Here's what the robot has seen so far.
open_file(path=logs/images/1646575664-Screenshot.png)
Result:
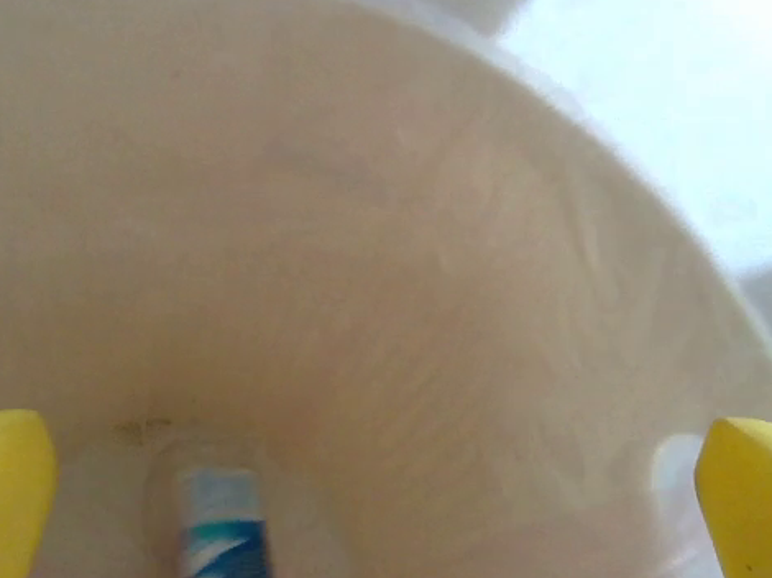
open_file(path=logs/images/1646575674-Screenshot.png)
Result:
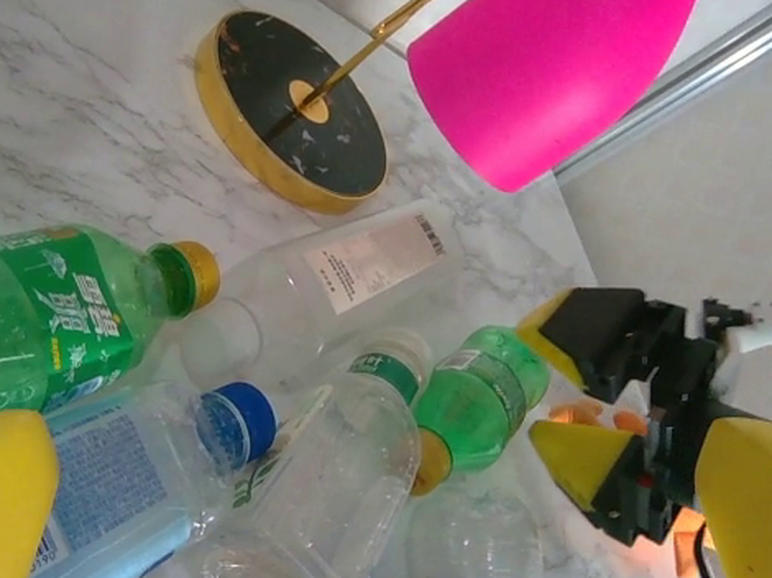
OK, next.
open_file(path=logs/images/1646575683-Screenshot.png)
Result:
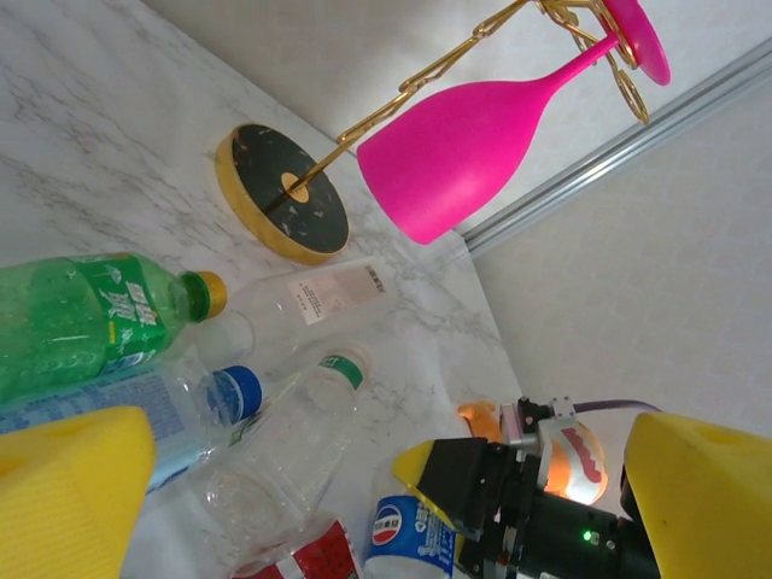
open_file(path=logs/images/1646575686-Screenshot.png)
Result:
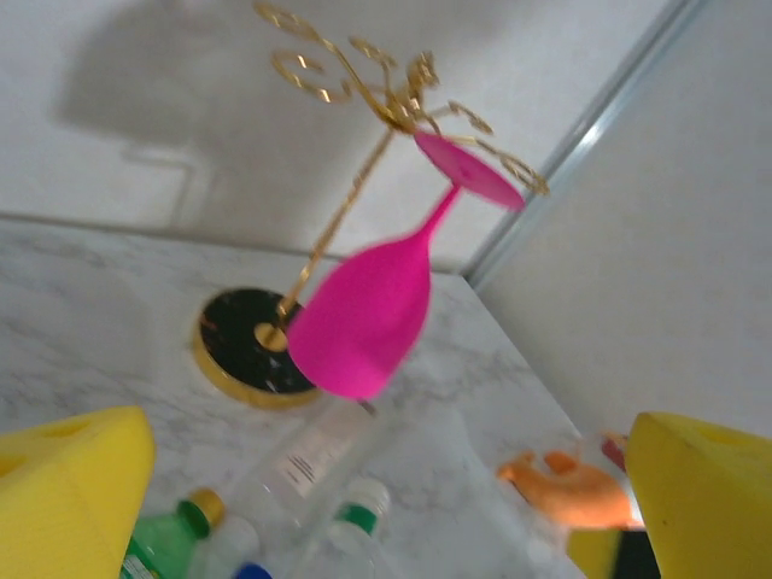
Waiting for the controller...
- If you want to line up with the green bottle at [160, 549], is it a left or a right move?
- left
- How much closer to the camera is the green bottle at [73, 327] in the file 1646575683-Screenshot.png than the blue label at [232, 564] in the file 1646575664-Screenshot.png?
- 5.7 in
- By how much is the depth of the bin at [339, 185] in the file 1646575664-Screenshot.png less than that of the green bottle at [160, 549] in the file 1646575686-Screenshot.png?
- 1.7 in
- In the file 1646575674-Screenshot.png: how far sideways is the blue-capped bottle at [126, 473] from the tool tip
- left 2.9 in
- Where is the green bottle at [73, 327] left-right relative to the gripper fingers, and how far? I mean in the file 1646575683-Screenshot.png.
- left 5.3 in
